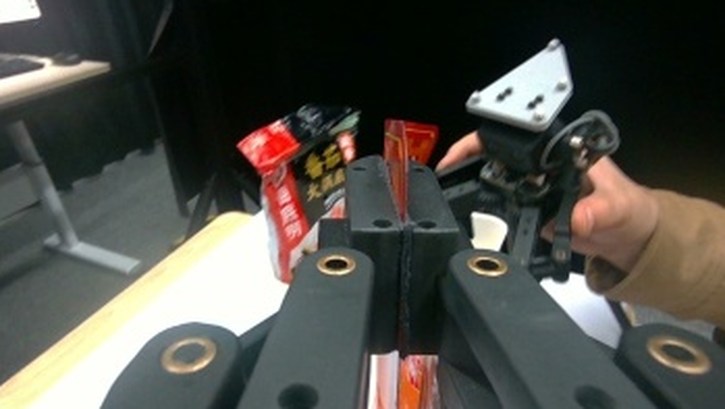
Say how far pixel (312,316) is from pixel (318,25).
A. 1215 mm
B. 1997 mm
A.

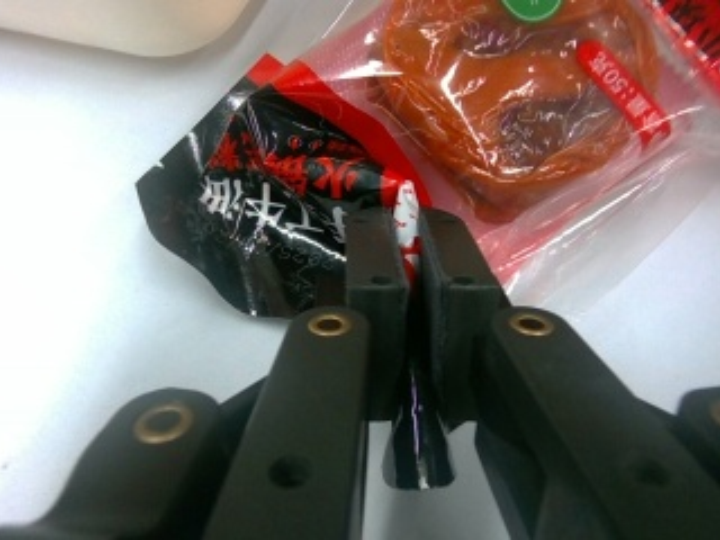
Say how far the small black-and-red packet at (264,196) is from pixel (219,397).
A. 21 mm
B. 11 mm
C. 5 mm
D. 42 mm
D.

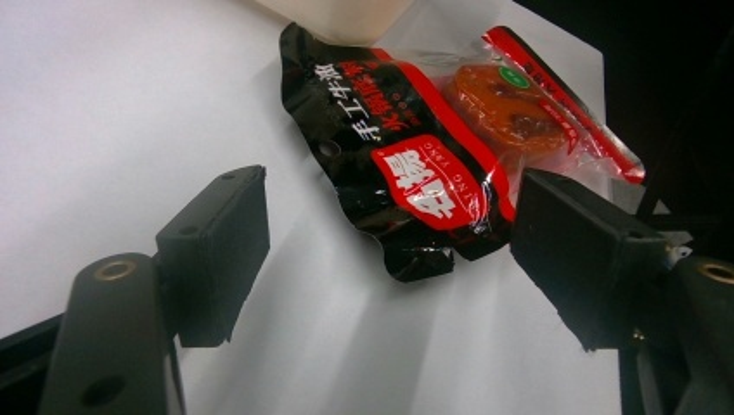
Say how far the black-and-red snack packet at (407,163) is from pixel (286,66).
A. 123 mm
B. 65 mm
B.

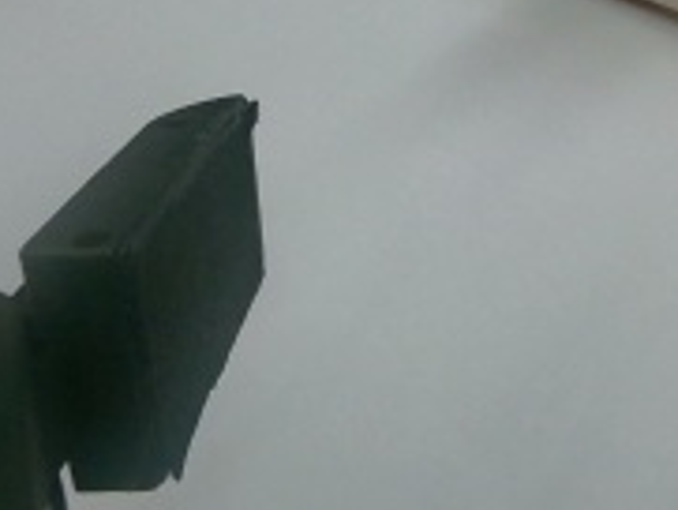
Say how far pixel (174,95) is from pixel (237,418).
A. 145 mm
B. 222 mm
A.

